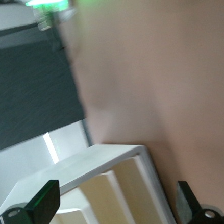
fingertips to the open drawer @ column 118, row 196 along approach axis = 19.5 centimetres
